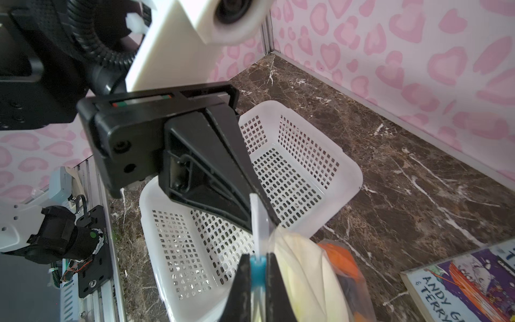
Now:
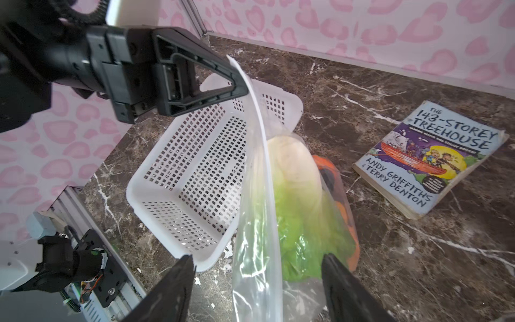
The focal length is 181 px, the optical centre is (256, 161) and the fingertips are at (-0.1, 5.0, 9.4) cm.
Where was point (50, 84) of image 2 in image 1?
[85, 91]
